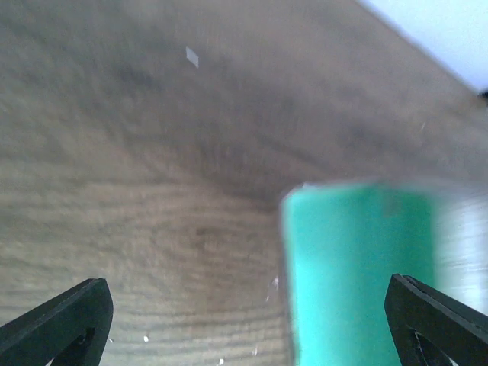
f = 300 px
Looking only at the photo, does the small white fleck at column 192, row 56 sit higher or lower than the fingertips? Higher.
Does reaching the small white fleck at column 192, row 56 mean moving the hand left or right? Left.
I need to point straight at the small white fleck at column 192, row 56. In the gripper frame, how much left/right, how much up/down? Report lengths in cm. Left by 5.4cm, up by 6.4cm.
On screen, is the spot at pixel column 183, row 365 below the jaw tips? Yes.
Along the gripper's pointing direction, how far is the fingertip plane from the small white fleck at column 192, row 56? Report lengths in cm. 24.2cm.
